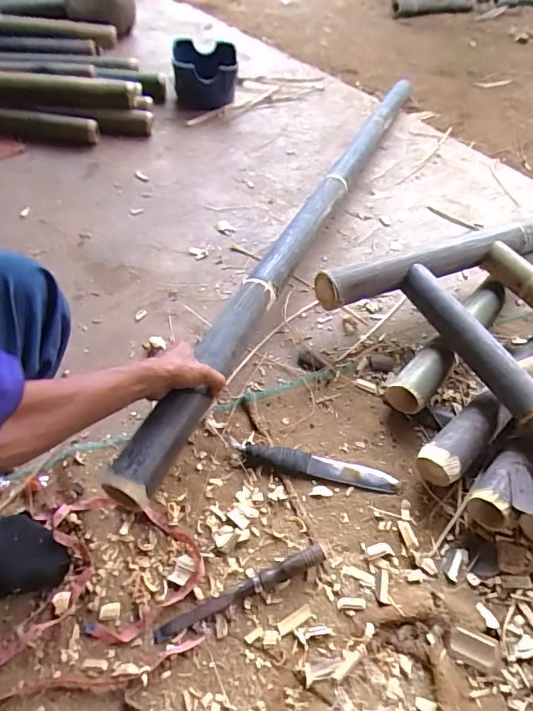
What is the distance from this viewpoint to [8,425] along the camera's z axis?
1.367 feet

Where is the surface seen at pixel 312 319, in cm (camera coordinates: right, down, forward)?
(9.4, -7.4, 91.3)

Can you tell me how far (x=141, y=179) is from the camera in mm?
1092

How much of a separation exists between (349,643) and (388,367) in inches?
18.08

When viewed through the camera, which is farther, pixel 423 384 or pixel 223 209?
pixel 223 209

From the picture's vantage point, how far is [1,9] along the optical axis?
1236 mm

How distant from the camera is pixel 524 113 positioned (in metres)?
1.889

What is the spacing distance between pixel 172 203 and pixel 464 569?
948 millimetres

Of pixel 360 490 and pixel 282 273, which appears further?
pixel 282 273

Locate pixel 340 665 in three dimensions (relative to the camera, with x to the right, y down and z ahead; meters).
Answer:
(0.094, 0.395, 0.572)

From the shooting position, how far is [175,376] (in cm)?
58.2

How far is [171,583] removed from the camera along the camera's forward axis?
0.610m

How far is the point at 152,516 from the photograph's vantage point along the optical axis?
25.75 inches

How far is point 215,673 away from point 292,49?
7.220ft

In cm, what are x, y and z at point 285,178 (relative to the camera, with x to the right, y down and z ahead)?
(5.1, -46.4, 117.5)

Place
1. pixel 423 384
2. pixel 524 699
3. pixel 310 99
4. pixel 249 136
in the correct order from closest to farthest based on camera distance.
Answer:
pixel 524 699 → pixel 423 384 → pixel 249 136 → pixel 310 99

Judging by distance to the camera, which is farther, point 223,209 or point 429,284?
point 223,209

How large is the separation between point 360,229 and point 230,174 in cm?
37.1

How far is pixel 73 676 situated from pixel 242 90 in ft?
4.781

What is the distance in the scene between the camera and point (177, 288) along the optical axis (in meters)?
0.923

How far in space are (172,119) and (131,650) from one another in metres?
1.237

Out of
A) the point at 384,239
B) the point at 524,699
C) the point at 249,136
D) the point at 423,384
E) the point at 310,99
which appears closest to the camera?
the point at 524,699

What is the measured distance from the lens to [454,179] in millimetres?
1260
